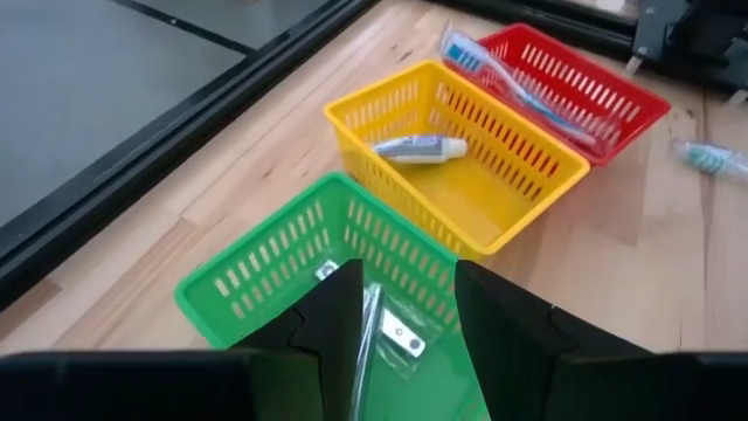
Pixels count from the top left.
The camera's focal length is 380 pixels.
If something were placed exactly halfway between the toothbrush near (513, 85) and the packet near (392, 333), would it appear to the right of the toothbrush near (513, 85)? no
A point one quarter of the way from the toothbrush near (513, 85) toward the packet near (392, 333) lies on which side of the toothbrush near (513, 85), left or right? left
